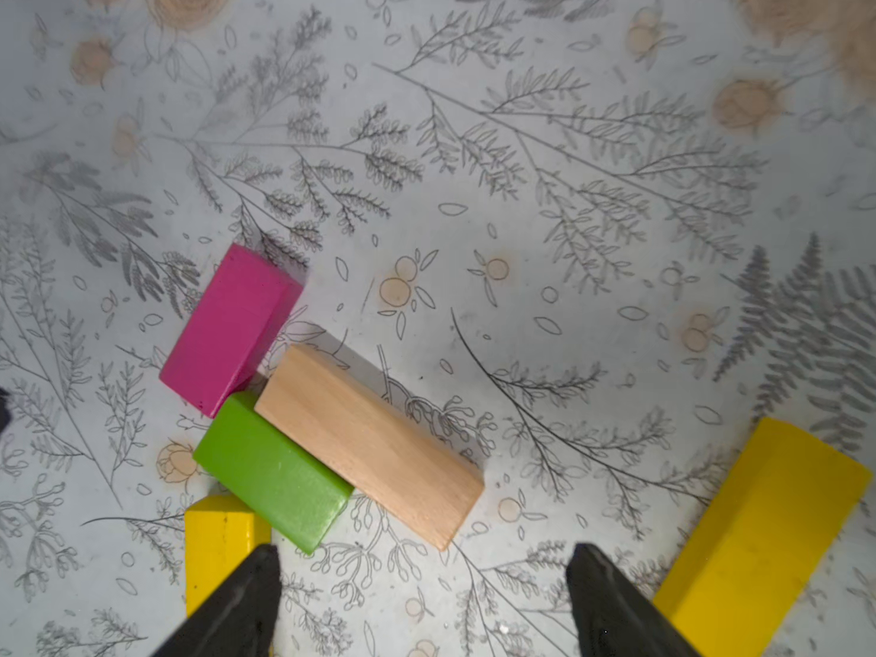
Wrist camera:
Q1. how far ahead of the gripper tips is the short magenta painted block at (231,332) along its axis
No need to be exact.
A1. Roughly 8 centimetres.

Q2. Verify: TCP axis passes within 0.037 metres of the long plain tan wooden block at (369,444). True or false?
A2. True

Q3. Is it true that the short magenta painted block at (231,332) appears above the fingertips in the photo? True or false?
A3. True.

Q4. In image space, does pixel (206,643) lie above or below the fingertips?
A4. Pixel (206,643) appears below the fingertips in the camera image.

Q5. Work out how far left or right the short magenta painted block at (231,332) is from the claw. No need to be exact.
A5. Just about 8 centimetres left.

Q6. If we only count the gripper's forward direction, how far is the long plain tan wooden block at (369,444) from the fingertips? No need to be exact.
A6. That'd be 6 centimetres.

